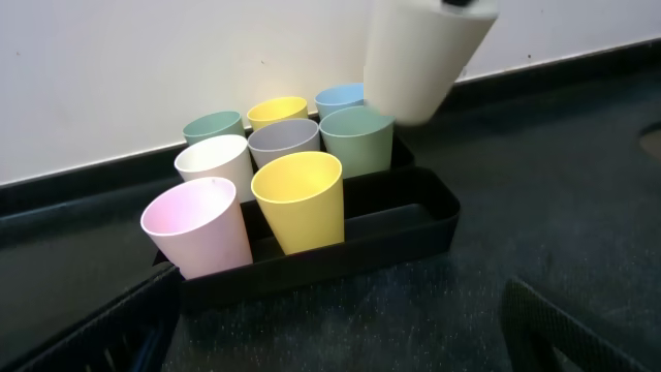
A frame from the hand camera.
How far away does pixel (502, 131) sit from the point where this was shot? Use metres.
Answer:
0.443
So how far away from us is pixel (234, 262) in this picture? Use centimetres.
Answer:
26.9
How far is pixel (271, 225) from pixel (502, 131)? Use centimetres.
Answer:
34.6
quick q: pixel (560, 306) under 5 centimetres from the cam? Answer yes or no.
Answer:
no
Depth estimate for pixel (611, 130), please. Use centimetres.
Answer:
40.1
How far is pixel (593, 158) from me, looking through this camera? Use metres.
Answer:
0.363
